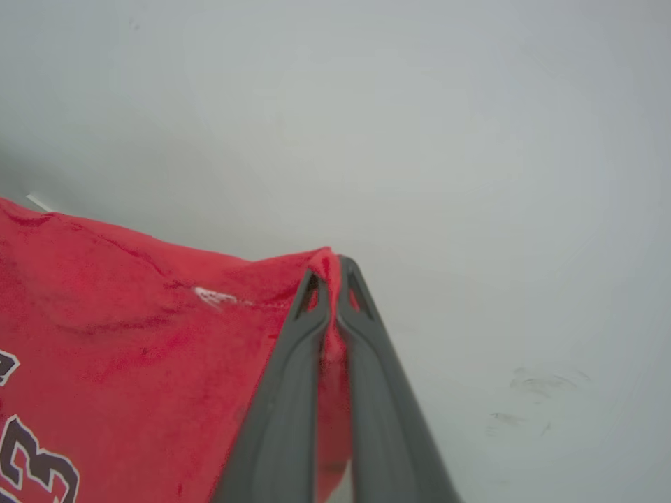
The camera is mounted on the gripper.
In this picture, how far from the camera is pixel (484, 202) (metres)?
Roughly 0.400 m
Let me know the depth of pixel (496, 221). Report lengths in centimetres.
Roughly 40.6 cm
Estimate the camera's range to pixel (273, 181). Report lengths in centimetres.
Roughly 47.9 cm
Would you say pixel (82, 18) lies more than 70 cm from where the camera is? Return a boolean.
False
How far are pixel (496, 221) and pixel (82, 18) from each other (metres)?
Roughly 0.622 m
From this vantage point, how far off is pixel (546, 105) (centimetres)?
Roughly 33.2 cm
